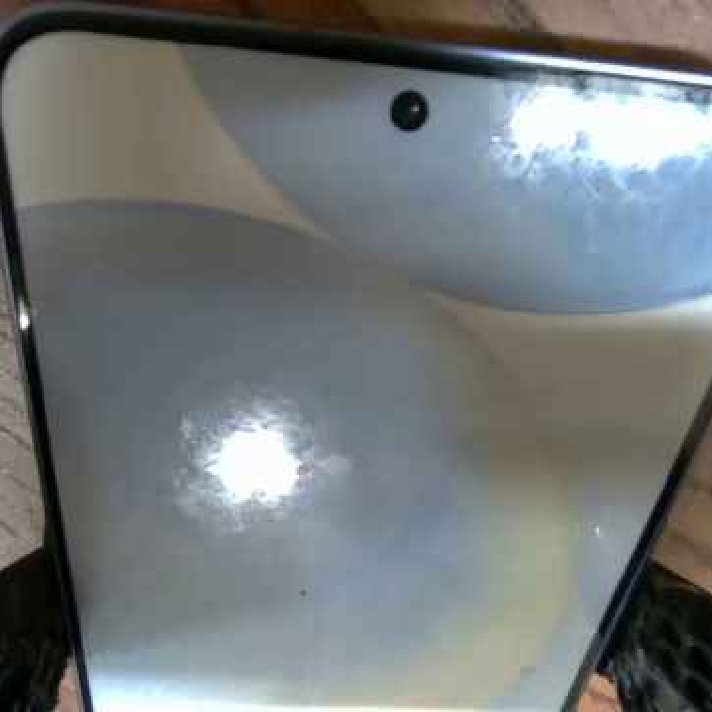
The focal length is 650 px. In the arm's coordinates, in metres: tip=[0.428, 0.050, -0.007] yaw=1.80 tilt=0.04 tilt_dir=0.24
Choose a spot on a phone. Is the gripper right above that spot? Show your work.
Phone: pixel (396, 258)
Going straight down, the gripper lands at: (341, 584)
Gap right in the picture ≈ 0.006 m
Gap up in the picture ≈ 0.052 m
Picture right, in the arm's axes = (cos(yaw), sin(yaw)) = (cos(1.80), sin(1.80)) = (-0.227, 0.974)
Picture up, in the arm's axes = (-sin(yaw), cos(yaw)) = (-0.974, -0.227)
Move = gap right × picture right + gap up × picture up = 0.006 × (-0.227, 0.974) + 0.052 × (-0.974, -0.227) = (-0.052, -0.006) m
Target = tip + move = (0.428, 0.050) + (-0.052, -0.006) = (0.376, 0.044) m
Length of the move = √((-0.052)² + (-0.006)²) = 0.052 m
Lined up (within 0.02 m)? 0.052 ≥ 0.02, so no
